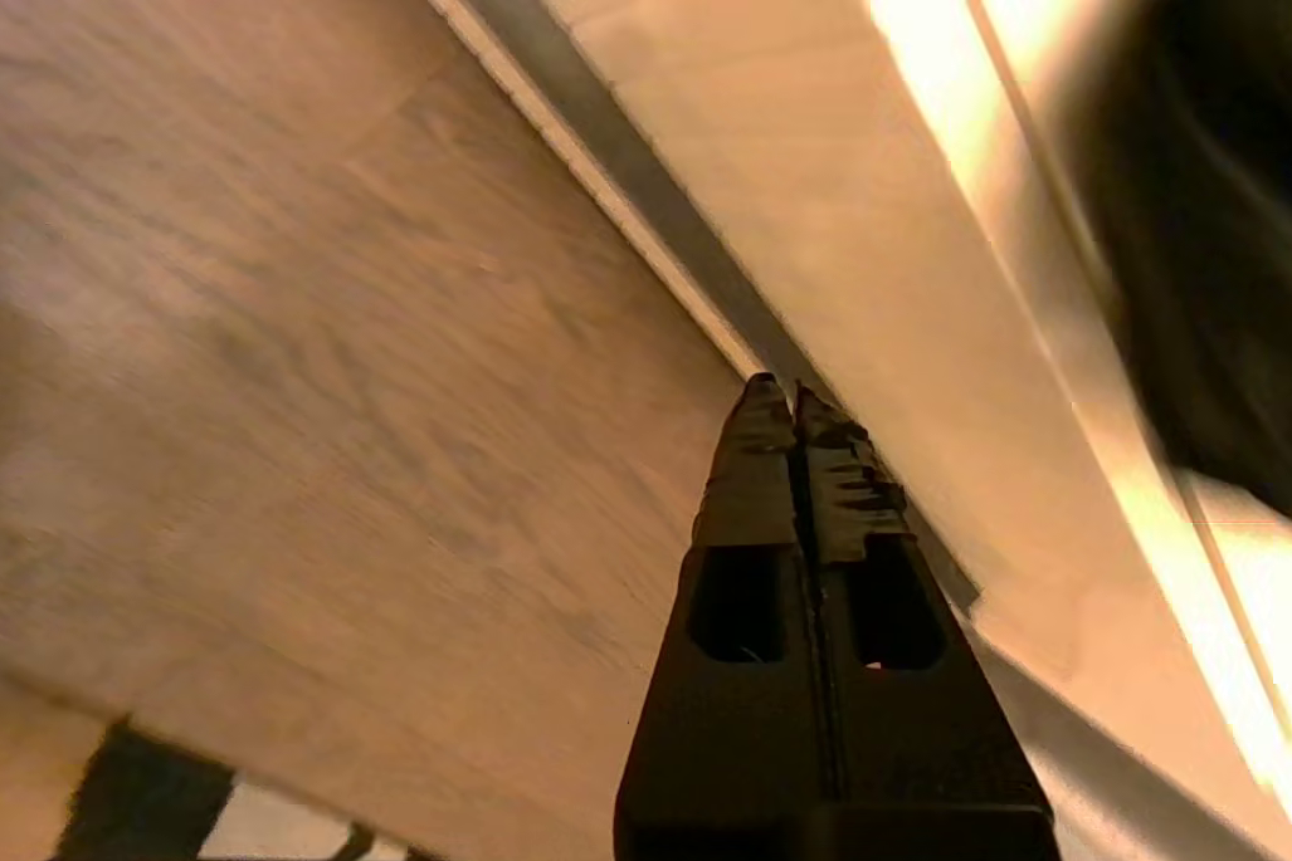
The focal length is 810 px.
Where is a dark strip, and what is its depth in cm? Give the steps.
Pixel: (152, 793)
Edges: (79, 785), (205, 839)
Apparent size = sqrt((205 - 79)^2 + (839 - 785)^2) = 137 px
Real size: about 8.6 cm
Depth = focal length * real size / apparent size = 810 * 8.6 / 137 = 50.8 cm
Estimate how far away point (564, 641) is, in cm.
64.0
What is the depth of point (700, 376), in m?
0.62
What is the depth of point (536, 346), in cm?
55.7
